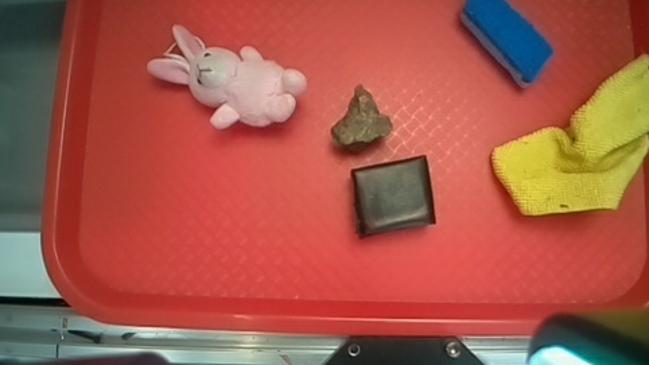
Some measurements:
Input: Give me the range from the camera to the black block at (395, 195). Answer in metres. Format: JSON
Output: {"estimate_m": 0.264}
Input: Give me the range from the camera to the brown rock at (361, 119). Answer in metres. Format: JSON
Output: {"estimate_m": 0.274}
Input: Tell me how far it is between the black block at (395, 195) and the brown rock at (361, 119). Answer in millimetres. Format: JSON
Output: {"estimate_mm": 52}
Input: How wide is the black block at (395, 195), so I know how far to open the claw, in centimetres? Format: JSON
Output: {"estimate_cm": 4.6}
